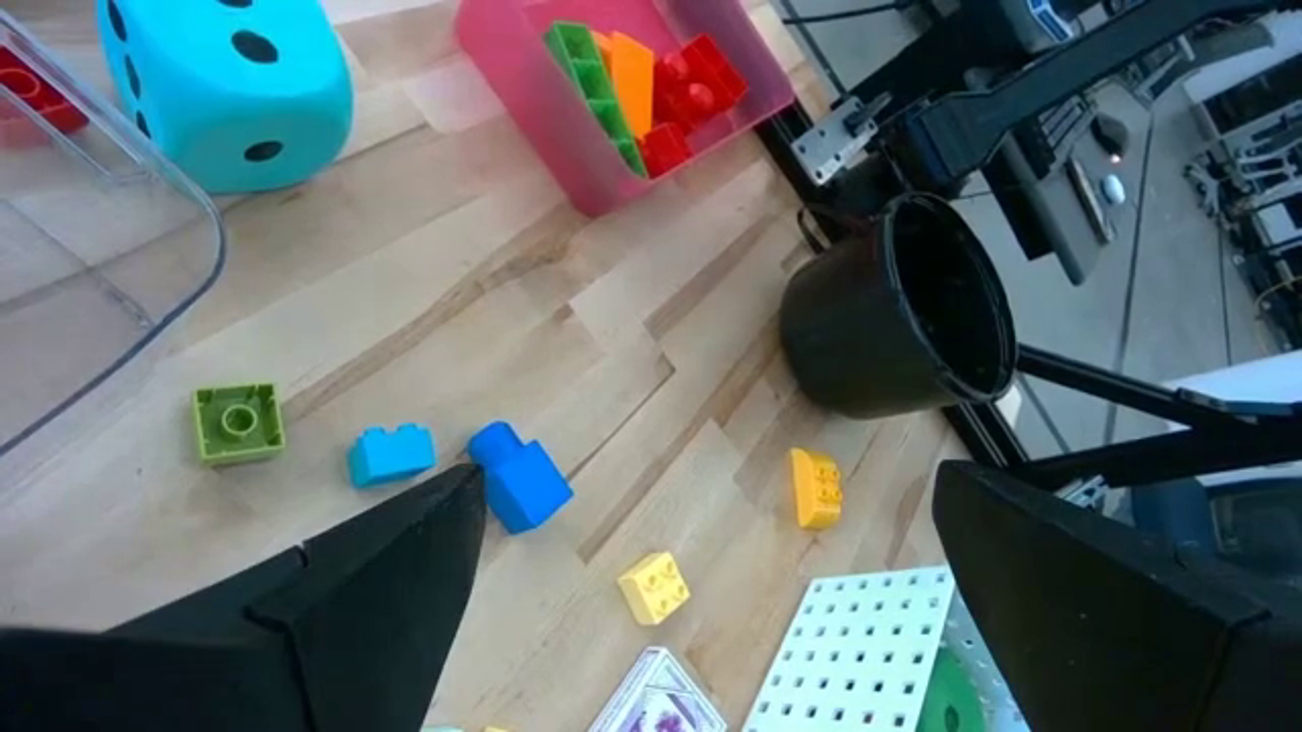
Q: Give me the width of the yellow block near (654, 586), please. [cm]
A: 3.3 cm
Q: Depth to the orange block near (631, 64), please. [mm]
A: 509 mm
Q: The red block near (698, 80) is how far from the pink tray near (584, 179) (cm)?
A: 18.0 cm
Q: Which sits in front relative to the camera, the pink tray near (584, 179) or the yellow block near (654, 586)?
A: the yellow block
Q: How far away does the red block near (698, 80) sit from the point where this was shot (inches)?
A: 22.1 in
